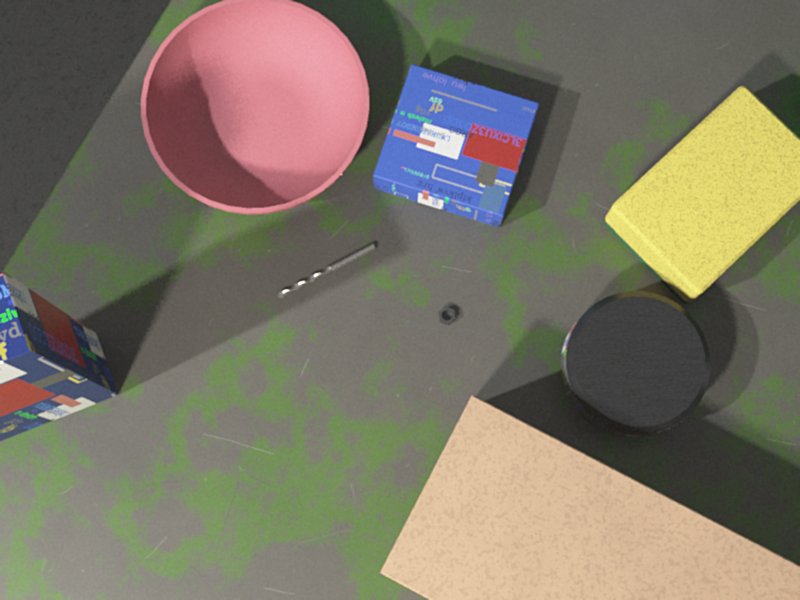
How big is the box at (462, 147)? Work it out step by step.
Actual span ≈ 8.2 cm
Edges: (391, 125), (519, 165)
Apparent span = √((519 - 391)² + (165 - 125)²) = 134 px
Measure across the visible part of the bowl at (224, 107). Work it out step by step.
Actual span ≈ 13.7 cm
Edges: (141, 107), (368, 107)
Apparent span = 368 - 141 = 227 px
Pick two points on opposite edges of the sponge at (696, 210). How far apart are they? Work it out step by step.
Actual span ≈ 11.8 cm
Edges: (642, 262), (785, 126)
Apparent span = √((785 - 642)² + (262 - 126)²) = 197 px
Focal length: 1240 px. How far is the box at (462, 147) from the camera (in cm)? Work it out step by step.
Depth = focal length · actual span / apparent span = 1240 · 8.2 / 134 = 75.9 cm
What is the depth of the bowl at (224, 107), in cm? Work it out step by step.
Depth = focal length · actual span / apparent span = 1240 · 13.7 / 227 = 74.8 cm
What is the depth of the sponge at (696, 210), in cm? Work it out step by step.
Depth = focal length · actual span / apparent span = 1240 · 11.8 / 197 = 74.3 cm
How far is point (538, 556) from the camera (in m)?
0.672
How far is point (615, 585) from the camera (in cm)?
66.9
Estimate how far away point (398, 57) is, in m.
0.800
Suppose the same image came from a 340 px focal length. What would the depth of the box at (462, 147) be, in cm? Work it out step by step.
Depth = focal length · actual span / apparent span = 340 · 8.2 / 134 = 20.8 cm
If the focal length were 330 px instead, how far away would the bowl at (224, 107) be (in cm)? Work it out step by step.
Depth = focal length · actual span / apparent span = 330 · 13.7 / 227 = 19.9 cm
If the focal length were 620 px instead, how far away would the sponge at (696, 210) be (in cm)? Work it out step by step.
Depth = focal length · actual span / apparent span = 620 · 11.8 / 197 = 37.1 cm
